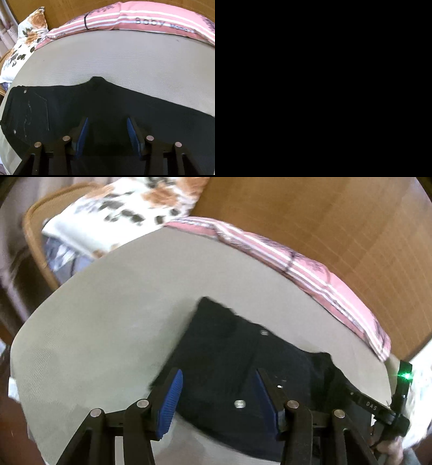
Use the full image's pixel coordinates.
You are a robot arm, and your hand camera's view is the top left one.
What distance is the bed @ (124, 61) from the camera at, in cm?
=> 22.4 centimetres.
Compute the depth of the black pants @ (102, 106) in camera coordinates. I need it in cm.
=> 15.1 centimetres.
What distance is there between point (127, 153) and the black pants @ (102, 106), in cm?
=> 7.8 centimetres.
depth of point (127, 153)
I need it in cm.
=> 10.5 centimetres.
Okay, point (149, 75) versus point (86, 21): which one's closer to the camera?
=> Point (149, 75).
